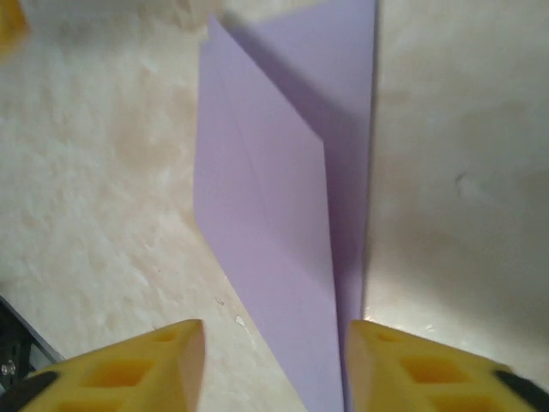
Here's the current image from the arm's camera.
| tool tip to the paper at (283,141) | 9.2 centimeters |
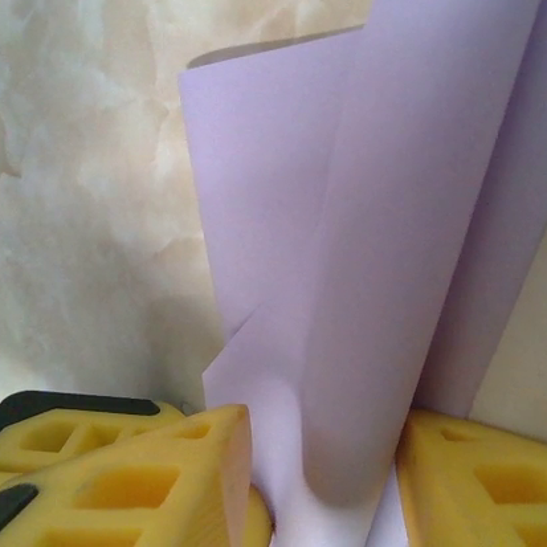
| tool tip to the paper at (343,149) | 5.2 centimeters |
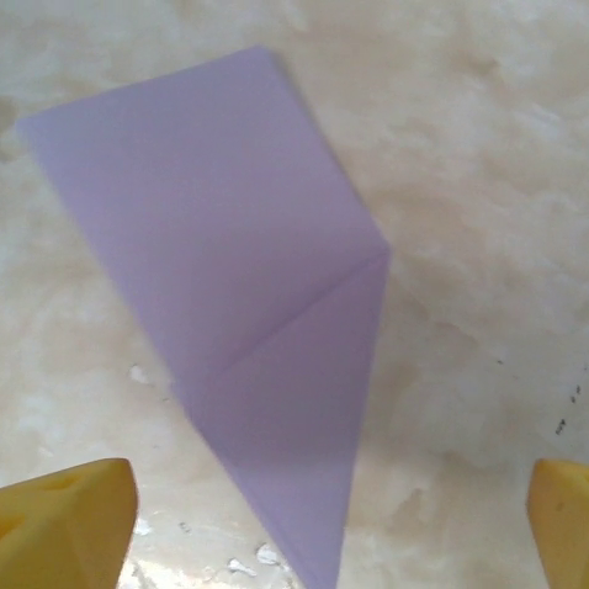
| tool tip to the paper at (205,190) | 14.2 centimeters |
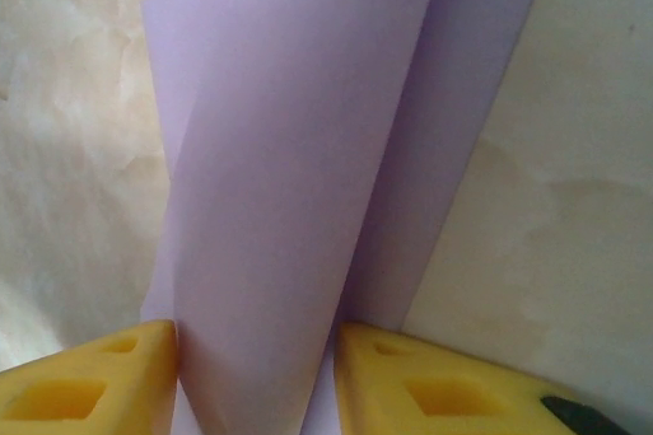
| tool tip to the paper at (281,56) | 5.6 centimeters |
